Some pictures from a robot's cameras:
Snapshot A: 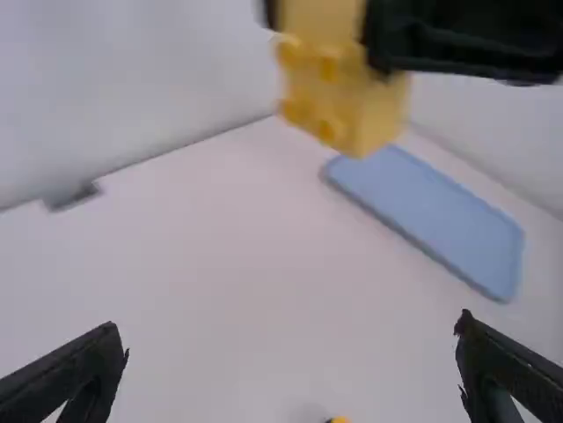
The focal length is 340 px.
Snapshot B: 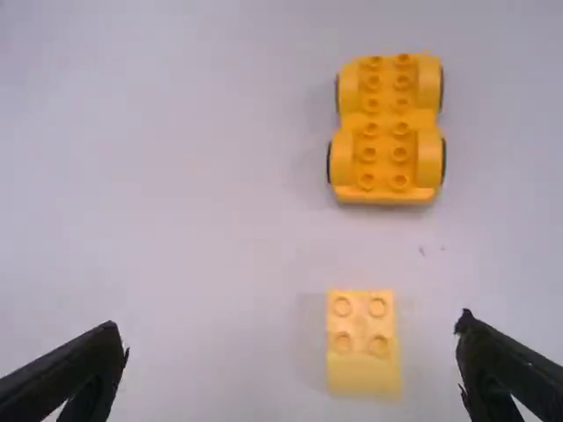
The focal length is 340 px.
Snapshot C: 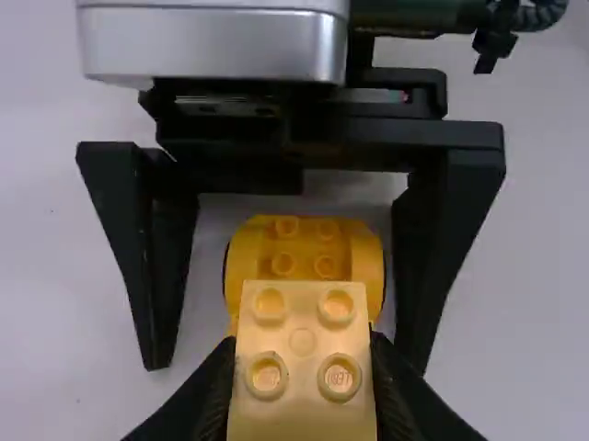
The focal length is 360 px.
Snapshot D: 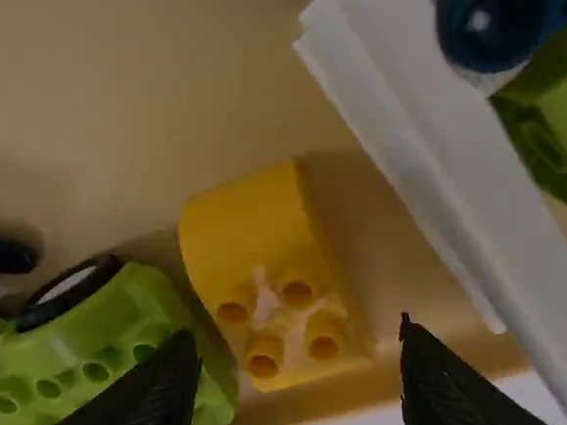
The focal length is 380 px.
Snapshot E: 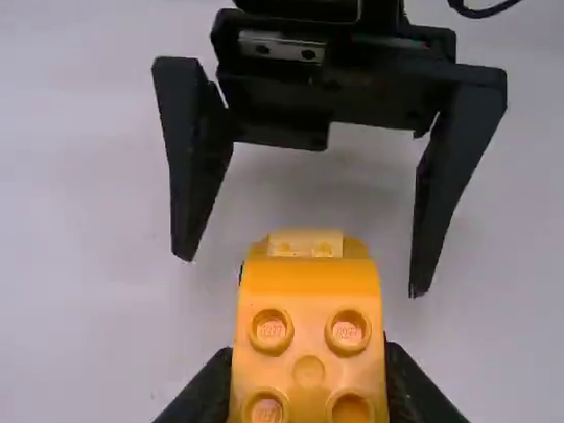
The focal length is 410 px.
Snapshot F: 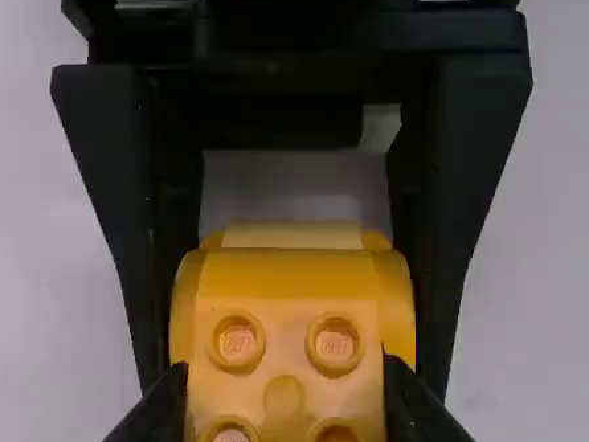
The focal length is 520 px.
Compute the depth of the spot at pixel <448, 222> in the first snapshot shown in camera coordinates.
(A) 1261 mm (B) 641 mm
(B) 641 mm
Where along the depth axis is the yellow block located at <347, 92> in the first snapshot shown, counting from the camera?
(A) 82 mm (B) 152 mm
(A) 82 mm
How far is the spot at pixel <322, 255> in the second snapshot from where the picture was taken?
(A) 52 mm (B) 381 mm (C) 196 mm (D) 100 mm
(C) 196 mm
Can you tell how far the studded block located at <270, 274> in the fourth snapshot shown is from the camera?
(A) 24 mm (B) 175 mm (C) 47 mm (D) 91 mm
(D) 91 mm
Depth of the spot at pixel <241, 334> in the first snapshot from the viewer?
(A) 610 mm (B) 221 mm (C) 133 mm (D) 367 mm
(D) 367 mm
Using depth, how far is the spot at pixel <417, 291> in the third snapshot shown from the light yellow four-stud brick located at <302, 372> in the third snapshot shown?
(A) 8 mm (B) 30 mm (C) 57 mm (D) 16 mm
(C) 57 mm
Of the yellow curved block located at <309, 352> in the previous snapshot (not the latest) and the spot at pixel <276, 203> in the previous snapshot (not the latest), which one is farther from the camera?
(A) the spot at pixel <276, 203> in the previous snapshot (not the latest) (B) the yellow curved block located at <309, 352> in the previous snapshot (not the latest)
(A) the spot at pixel <276, 203> in the previous snapshot (not the latest)
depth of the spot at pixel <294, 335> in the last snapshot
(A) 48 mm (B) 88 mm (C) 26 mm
(B) 88 mm
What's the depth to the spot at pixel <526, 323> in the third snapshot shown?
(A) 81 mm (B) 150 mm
(B) 150 mm
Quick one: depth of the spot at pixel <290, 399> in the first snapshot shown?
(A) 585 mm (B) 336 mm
(B) 336 mm
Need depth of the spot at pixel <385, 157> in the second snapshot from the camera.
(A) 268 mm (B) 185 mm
(B) 185 mm
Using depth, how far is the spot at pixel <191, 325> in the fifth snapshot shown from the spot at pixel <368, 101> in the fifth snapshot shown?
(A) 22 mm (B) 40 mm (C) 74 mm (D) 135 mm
(D) 135 mm
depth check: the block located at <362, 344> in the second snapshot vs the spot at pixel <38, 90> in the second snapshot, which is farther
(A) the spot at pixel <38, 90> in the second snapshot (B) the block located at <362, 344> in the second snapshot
(A) the spot at pixel <38, 90> in the second snapshot
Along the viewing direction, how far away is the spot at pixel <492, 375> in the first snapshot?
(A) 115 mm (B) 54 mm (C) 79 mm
(C) 79 mm
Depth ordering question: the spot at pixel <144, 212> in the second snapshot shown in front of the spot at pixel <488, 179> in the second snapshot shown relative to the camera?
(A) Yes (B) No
(B) No
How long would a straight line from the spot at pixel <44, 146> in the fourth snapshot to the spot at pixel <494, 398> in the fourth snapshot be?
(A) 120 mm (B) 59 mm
(A) 120 mm
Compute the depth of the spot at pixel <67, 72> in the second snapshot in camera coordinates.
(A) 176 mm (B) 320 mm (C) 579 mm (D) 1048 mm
(B) 320 mm
